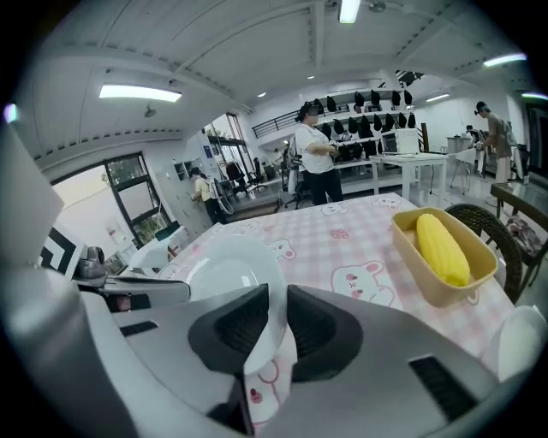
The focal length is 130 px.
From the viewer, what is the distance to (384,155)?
1216 mm

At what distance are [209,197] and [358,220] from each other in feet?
9.414

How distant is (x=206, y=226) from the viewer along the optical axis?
121.21 inches

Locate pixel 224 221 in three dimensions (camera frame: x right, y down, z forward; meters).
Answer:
(-1.257, -0.025, 2.967)

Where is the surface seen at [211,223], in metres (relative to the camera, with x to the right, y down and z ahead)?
(-1.760, 0.040, 3.218)

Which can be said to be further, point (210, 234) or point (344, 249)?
point (210, 234)

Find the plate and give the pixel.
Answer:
(225,276)

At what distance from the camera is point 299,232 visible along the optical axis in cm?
32.0

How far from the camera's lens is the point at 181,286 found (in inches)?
4.78

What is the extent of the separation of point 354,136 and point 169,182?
3726mm

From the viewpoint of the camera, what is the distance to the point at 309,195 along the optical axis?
2703 millimetres

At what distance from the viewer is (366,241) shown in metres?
0.212

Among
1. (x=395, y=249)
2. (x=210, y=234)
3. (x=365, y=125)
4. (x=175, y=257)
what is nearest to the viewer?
(x=395, y=249)

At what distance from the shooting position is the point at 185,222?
8.435 ft

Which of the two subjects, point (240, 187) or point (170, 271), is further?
point (240, 187)

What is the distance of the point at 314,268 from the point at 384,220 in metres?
0.200

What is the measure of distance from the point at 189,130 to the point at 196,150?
61.8 centimetres

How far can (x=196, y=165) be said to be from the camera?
292.6 centimetres
